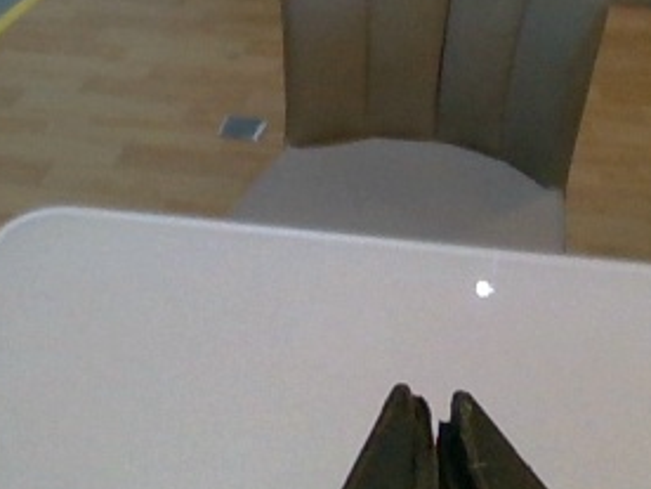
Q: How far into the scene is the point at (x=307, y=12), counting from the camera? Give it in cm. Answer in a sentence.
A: Looking through the camera, the point at (x=307, y=12) is about 116.0 centimetres away.
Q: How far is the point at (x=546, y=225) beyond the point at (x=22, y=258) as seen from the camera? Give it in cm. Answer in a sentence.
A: The depth gap between the point at (x=22, y=258) and the farther point at (x=546, y=225) is 46.0 centimetres.
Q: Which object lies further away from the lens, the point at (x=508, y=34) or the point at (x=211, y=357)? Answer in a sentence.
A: For the point at (x=508, y=34) versus the point at (x=211, y=357), the deeper object is the point at (x=508, y=34).
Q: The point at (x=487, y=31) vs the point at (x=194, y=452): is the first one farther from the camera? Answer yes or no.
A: yes
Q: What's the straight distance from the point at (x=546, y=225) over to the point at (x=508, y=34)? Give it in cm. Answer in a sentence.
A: In the real scene, the point at (x=546, y=225) and the point at (x=508, y=34) are separated by 24.8 centimetres, point to point.
